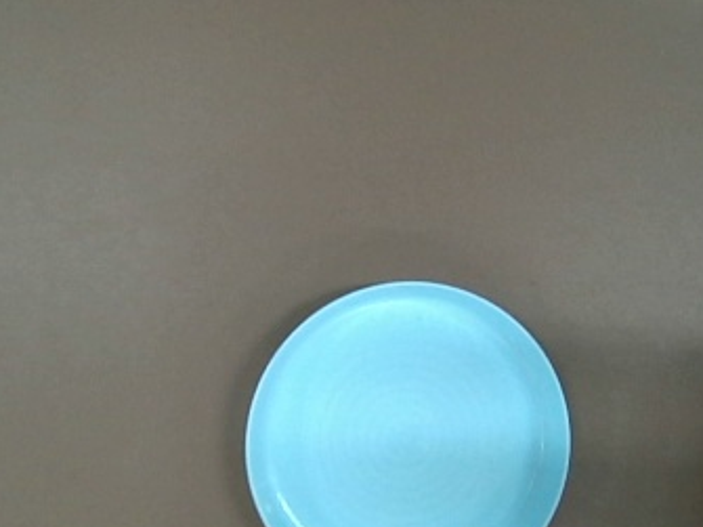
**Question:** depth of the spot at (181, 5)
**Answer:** 473 mm.

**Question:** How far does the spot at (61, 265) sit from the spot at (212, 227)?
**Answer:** 89 mm.

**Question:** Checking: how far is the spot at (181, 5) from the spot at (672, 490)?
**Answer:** 411 mm.

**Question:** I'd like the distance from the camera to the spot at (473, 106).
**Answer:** 489 mm.

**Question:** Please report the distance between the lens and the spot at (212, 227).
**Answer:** 470 mm.

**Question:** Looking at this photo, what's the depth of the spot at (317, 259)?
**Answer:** 476 mm.

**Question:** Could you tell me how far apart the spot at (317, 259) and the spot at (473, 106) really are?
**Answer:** 130 mm.

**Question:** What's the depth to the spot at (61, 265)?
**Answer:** 460 mm.

